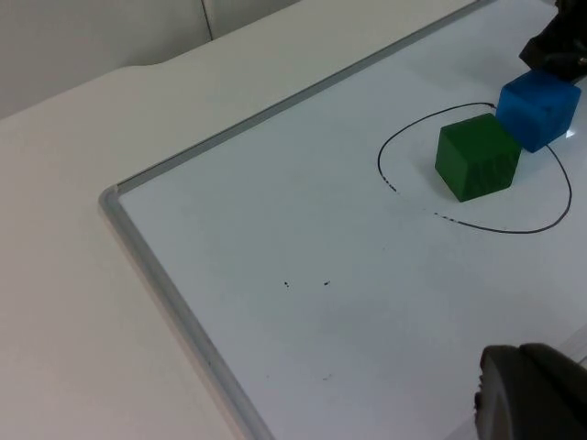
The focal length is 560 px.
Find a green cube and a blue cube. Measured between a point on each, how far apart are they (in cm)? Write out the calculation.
Green cube: at (478, 155), depth ≈ 46.4 cm
Blue cube: at (539, 108), depth ≈ 48.6 cm
Gap in the image plane ≈ 7.3 cm
Depth gap = 48.6 - 46.4 = 2.2 cm
Straight-line distance = sqrt(gap in the image plane^2 + depth gap^2) = sqrt(7.3^2 + 2.2^2) = 7.6 cm
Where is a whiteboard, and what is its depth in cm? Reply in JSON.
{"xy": [303, 239], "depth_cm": 49.2}
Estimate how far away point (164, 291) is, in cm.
47.3
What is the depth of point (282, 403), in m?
0.396
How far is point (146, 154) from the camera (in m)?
0.591
